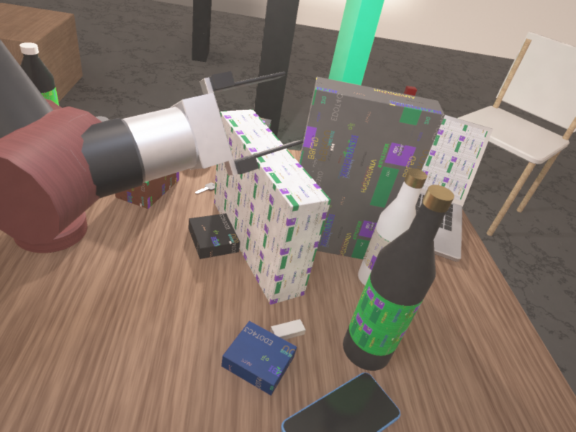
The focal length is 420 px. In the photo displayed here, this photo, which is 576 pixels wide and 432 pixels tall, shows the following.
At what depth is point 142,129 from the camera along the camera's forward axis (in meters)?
0.39

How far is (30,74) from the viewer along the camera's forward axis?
2.756 ft

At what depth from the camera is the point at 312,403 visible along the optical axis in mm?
562

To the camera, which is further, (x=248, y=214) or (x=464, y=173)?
(x=464, y=173)

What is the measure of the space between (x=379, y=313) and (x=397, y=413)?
143 millimetres

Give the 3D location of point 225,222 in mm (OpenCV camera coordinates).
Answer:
(-117, 12, 793)

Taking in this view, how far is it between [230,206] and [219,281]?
14.8 cm

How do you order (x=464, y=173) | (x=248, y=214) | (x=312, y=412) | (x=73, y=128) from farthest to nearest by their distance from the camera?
(x=464, y=173), (x=248, y=214), (x=312, y=412), (x=73, y=128)

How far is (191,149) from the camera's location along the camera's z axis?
40.8 cm

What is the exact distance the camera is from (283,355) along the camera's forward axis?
1.933ft

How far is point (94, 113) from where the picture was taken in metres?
2.45

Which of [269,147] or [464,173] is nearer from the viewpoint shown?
[269,147]

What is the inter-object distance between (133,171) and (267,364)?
0.33 metres

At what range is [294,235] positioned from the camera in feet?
1.99

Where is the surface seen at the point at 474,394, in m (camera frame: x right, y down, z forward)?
(0.275, 0.265, 0.622)

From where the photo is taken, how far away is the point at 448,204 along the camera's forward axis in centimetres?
46.3

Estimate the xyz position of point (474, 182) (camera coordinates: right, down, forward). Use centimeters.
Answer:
(113.4, -20.3, 255.2)

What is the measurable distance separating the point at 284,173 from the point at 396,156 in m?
0.19

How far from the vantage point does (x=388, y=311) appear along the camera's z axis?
54.4cm

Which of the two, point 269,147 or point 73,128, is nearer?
point 73,128

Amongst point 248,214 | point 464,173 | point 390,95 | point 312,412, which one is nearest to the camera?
point 312,412

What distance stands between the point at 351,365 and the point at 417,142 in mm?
354

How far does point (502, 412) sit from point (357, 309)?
25.9 cm
